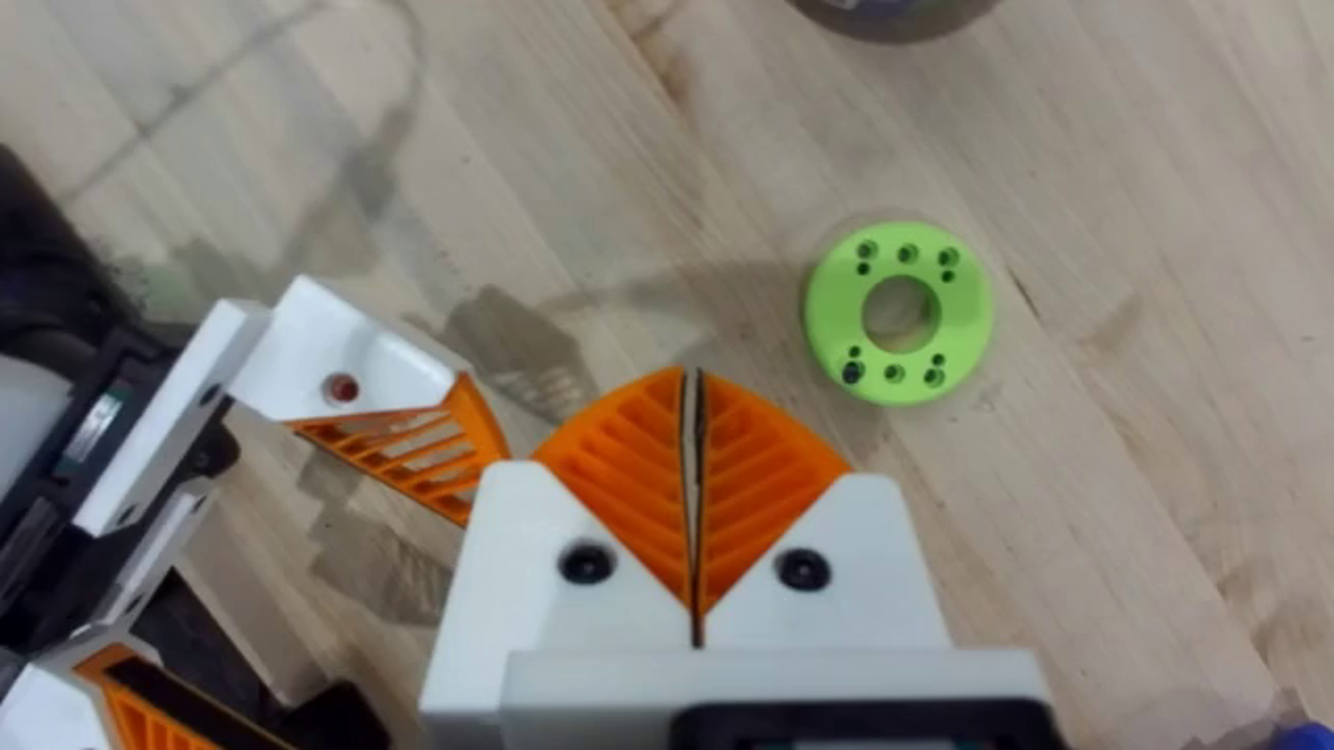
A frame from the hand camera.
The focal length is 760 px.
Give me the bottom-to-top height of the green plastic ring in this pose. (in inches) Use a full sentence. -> In this pose, the height of the green plastic ring is 0.8 inches.
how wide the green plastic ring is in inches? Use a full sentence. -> The real-world width of the green plastic ring is close to 3.5 inches.
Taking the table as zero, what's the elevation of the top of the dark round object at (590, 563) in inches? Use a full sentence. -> Measured up from the table, the highest point of the dark round object at (590, 563) is at 11.6 inches.
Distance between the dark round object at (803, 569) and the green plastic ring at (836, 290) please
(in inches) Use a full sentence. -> The actual distance between the dark round object at (803, 569) and the green plastic ring at (836, 290) is close to 11.1 inches.
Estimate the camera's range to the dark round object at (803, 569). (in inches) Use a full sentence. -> In camera coordinates, the dark round object at (803, 569) has a depth of 3.8 inches.
